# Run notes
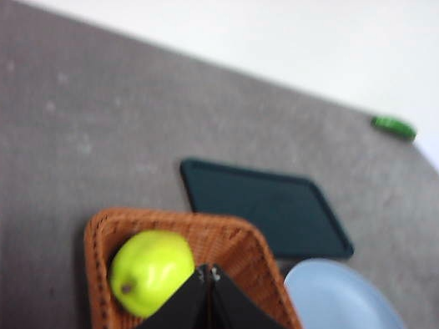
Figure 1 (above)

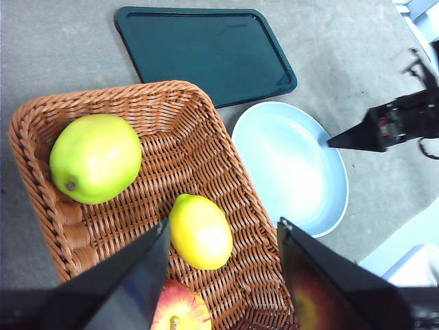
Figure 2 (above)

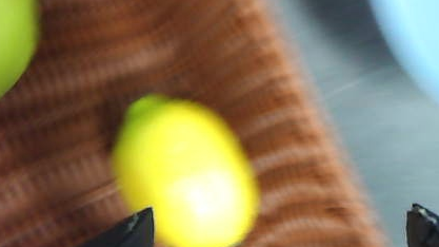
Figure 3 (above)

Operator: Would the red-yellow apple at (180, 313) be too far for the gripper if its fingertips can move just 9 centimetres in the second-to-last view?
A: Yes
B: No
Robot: A
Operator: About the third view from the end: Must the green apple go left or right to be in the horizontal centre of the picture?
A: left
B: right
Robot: B
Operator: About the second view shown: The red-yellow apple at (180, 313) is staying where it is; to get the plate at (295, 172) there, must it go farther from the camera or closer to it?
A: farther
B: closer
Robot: B
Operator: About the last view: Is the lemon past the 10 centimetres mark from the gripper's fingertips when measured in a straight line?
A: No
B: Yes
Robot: A
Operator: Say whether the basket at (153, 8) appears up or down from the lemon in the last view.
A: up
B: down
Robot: A
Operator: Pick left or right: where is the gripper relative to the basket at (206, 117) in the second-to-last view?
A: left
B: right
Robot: B
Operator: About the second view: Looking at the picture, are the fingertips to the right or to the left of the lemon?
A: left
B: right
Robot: B
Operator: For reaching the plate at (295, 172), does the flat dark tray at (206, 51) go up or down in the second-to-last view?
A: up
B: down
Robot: B
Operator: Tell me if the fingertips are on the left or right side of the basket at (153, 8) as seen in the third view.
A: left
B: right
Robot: B
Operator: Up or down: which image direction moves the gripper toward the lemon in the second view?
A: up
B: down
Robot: B
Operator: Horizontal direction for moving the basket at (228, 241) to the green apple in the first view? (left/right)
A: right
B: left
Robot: B
